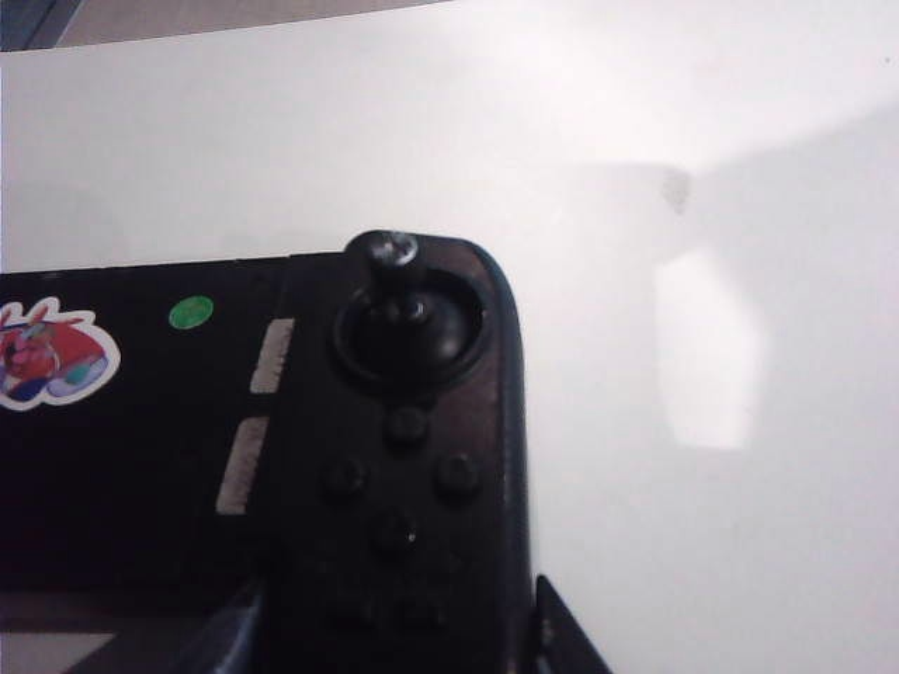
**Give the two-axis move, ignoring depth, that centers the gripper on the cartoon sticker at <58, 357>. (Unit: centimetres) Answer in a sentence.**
Move 8.0 centimetres left and 0.4 centimetres up to align with the cartoon sticker at <58, 357>.

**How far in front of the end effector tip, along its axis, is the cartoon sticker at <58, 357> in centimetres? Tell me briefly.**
5.4 centimetres in the pointing direction.

